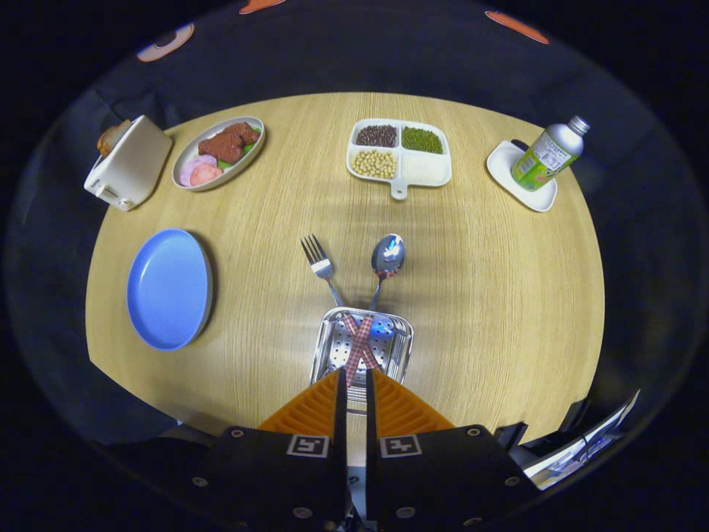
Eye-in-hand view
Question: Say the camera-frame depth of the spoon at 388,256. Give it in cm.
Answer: 26.6

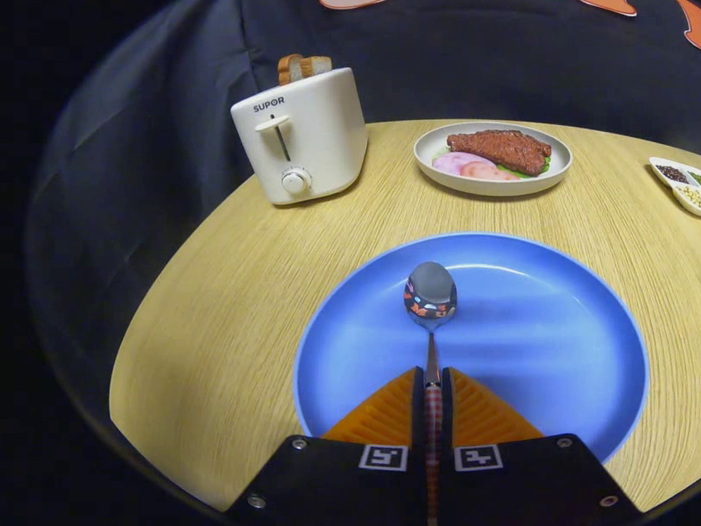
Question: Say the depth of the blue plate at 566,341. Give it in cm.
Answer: 13.2

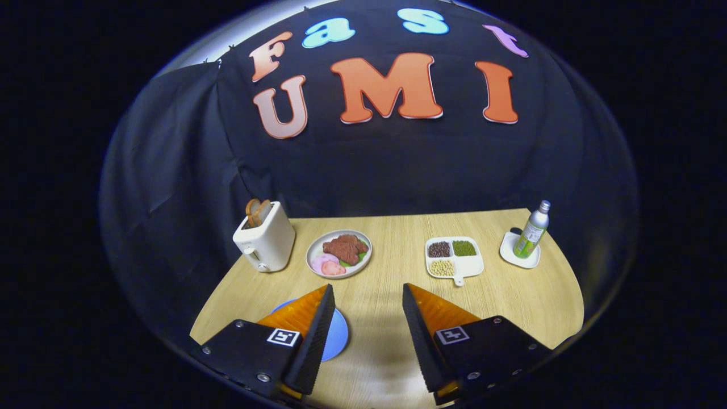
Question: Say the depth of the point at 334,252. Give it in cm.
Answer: 52.0

